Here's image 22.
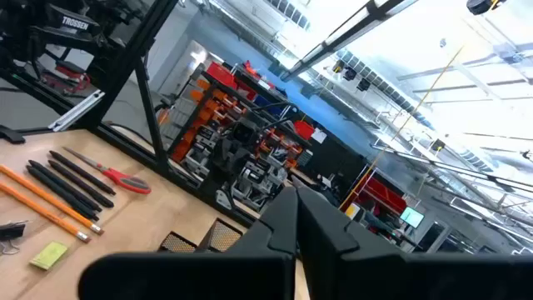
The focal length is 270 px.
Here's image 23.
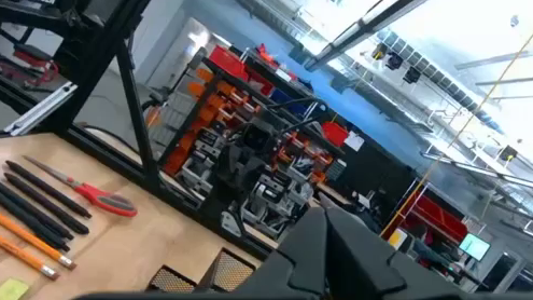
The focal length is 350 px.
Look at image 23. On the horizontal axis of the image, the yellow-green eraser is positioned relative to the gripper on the left.
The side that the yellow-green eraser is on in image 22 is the left.
